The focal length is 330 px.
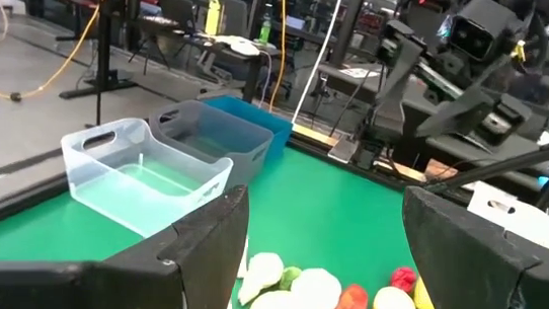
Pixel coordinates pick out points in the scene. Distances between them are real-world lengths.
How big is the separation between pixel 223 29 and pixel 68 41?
2.27 meters

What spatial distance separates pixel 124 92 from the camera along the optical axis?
309.6cm

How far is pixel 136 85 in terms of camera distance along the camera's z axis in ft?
10.89

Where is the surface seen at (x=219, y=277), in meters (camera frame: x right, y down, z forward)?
(-0.014, 0.032, 0.086)

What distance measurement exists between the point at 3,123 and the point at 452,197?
2.63 meters

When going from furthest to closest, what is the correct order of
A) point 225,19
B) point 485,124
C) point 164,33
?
point 225,19 → point 164,33 → point 485,124

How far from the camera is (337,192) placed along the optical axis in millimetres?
652

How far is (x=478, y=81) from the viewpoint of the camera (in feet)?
1.09

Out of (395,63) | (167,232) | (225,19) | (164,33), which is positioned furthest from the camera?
(225,19)

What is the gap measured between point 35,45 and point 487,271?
15.191ft

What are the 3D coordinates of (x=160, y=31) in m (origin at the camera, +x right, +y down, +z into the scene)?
(-0.754, -0.813, 2.195)

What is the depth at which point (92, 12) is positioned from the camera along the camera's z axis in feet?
7.64

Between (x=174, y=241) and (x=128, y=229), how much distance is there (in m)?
0.41

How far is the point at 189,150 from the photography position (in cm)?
55.1

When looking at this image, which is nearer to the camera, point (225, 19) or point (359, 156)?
point (359, 156)

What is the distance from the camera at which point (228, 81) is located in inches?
126.53

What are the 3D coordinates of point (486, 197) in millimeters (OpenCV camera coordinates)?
(435, 88, 647)

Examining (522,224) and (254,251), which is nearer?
(254,251)

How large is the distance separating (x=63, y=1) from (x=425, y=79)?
2.75 metres

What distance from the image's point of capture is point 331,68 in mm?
1116

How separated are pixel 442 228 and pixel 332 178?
62.7cm

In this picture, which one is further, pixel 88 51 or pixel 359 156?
pixel 88 51

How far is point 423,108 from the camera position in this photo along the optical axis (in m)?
0.95
